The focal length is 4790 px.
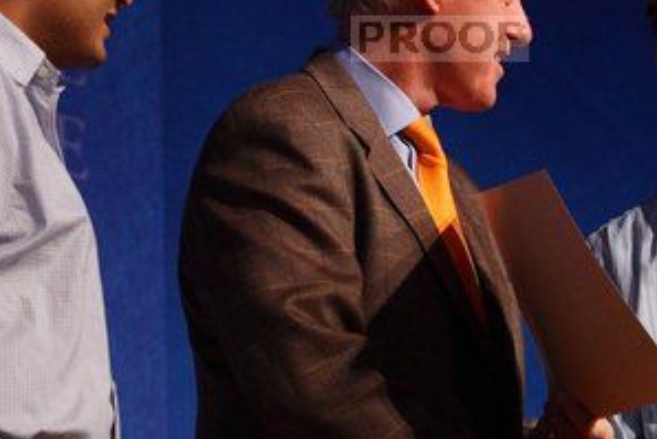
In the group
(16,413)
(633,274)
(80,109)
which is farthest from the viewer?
(80,109)

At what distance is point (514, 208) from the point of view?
16.4 ft

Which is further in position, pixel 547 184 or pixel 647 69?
pixel 647 69

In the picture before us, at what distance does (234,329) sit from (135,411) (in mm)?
3913

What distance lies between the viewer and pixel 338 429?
15.4 feet

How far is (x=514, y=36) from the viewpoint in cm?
551

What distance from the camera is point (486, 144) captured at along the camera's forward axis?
9.77 meters

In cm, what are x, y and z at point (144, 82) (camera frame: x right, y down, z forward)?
(-35, -26, 907)

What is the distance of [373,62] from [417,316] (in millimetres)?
517

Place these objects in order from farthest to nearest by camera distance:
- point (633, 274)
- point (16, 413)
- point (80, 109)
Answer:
point (80, 109)
point (633, 274)
point (16, 413)

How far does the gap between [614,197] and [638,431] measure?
4.14 m

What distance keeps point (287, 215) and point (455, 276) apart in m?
0.24

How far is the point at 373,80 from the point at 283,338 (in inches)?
23.8

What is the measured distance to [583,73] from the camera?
33.3ft

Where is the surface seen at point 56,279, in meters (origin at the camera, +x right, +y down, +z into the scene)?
(-0.27, 0.06, 4.78)

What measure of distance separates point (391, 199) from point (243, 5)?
4520mm

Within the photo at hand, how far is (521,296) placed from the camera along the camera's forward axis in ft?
16.5

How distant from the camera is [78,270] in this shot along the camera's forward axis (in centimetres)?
483

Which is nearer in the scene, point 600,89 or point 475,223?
point 475,223

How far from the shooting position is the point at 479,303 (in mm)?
5080

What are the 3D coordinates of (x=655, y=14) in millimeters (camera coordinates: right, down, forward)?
(457, -286, 6675)

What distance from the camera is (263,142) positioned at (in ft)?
16.3

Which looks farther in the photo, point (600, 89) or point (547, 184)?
point (600, 89)
